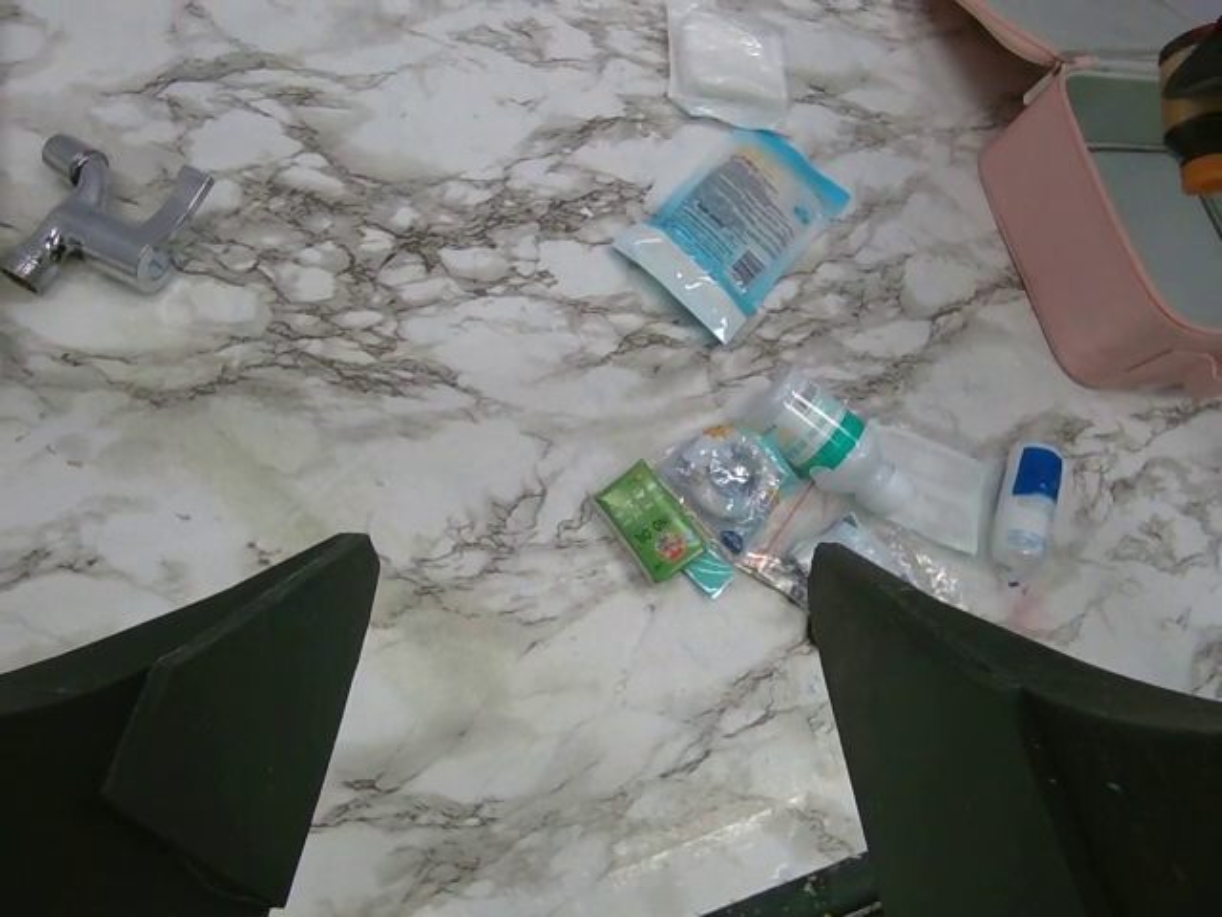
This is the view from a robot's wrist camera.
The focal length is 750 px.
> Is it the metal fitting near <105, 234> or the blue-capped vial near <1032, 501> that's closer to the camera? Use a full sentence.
Between the blue-capped vial near <1032, 501> and the metal fitting near <105, 234>, the nearer to the camera turns out to be the metal fitting.
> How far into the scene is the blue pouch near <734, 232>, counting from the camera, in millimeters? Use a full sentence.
From the viewpoint of this photo, the blue pouch near <734, 232> is 482 millimeters away.
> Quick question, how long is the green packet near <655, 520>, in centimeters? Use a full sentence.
At full length, the green packet near <655, 520> measures close to 5.8 centimeters.
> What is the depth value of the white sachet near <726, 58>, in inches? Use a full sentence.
The camera sees the white sachet near <726, 58> at a depth of 20.8 inches.
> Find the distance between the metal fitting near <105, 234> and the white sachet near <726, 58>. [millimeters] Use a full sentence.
Taking depth into account, the metal fitting near <105, 234> and the white sachet near <726, 58> are 409 millimeters apart.
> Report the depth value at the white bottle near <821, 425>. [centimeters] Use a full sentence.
From where the picture was taken, the white bottle near <821, 425> is about 42.0 centimeters away.
